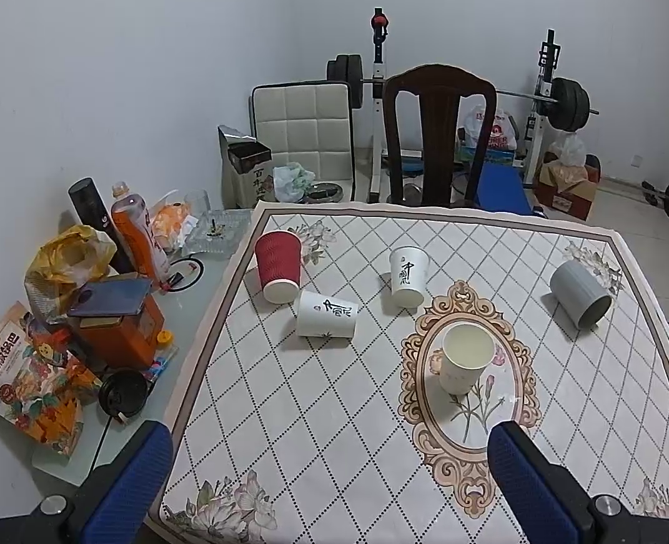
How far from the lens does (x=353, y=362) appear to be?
0.549 m

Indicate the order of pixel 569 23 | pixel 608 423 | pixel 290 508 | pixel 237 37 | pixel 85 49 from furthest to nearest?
pixel 569 23
pixel 237 37
pixel 85 49
pixel 608 423
pixel 290 508

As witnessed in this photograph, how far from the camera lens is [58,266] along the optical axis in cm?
50.5

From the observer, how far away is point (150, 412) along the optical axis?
501mm

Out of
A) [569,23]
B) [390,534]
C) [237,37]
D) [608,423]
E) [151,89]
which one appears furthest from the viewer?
[569,23]

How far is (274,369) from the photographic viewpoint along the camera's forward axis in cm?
54.8

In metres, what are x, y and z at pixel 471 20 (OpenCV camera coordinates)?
(0.801, -1.507, 1.808)

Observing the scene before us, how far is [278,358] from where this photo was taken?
22.14 inches

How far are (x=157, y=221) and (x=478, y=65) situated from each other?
6.922 ft

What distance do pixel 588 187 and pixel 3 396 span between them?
2.583 m

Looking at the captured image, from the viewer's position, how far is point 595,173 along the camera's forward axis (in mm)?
1916

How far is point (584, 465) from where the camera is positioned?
390 mm

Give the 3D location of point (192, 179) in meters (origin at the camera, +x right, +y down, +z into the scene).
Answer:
(-0.407, -0.274, 1.039)

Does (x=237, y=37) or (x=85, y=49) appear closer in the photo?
(x=85, y=49)

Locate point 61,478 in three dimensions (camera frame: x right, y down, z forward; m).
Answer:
(-0.420, 0.303, 0.410)

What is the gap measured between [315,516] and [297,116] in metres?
1.380

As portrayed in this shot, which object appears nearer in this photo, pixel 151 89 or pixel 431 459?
pixel 431 459

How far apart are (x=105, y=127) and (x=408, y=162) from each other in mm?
1981

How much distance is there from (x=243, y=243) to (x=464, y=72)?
0.973m

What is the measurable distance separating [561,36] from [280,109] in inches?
72.26

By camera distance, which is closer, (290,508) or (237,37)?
(290,508)

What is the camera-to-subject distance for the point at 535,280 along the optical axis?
2.140 ft

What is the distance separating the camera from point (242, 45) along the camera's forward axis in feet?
4.128
